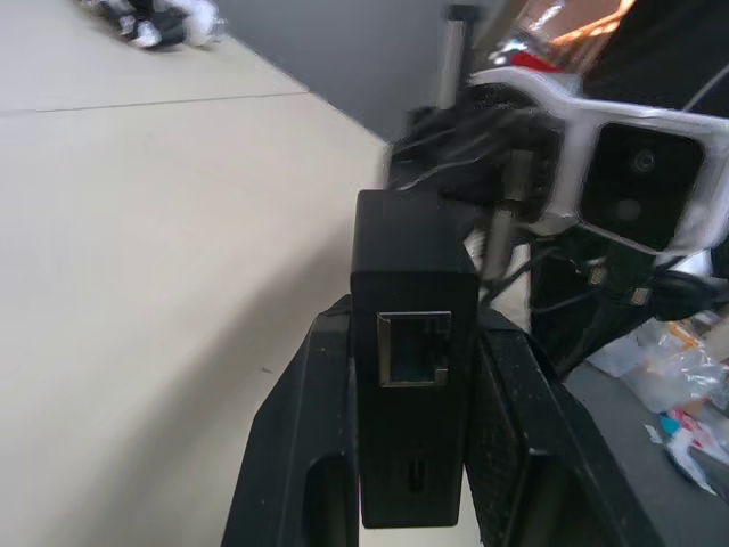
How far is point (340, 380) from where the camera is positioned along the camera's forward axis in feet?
0.224

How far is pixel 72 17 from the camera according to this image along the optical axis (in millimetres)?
415

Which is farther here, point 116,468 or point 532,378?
point 116,468

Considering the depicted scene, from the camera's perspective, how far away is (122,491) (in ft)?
0.491

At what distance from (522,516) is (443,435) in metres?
0.020

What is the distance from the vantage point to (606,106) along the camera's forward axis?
14.7 centimetres

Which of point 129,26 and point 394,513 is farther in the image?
point 129,26

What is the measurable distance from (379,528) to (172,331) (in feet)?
0.510

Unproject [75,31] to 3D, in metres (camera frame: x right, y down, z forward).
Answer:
(-0.258, -0.218, 0.397)

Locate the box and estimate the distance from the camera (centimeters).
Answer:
(409, 341), 7.4 centimeters

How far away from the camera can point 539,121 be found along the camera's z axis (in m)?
0.158

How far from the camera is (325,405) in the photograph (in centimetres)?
6.4

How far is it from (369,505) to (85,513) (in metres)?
0.109

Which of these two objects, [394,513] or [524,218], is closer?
[394,513]

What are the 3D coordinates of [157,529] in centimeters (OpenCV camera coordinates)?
(-6.8, 8.4, 14.7)

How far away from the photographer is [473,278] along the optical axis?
0.070 meters

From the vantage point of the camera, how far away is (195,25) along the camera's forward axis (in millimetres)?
493
